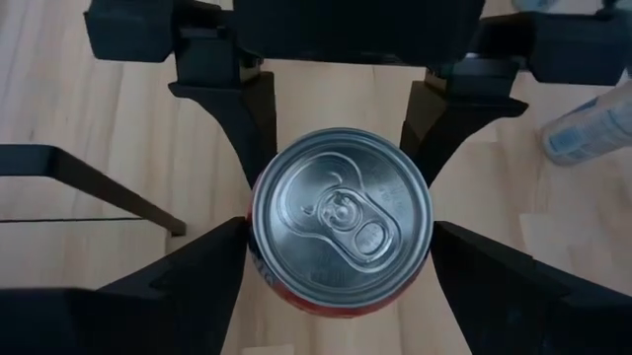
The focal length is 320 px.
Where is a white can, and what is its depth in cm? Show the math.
Location: (591, 131)
Edge pixels: (582, 106), (606, 152)
Size in the image = sqrt((606 - 582)^2 + (152 - 106)^2) = 52 px
True size ≈ 5.0 cm
Depth = focal length * true size / size in the image = 320 * 5.0 / 52 = 30.8 cm
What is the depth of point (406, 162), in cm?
10.5
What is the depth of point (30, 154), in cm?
10.7
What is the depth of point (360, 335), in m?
0.27
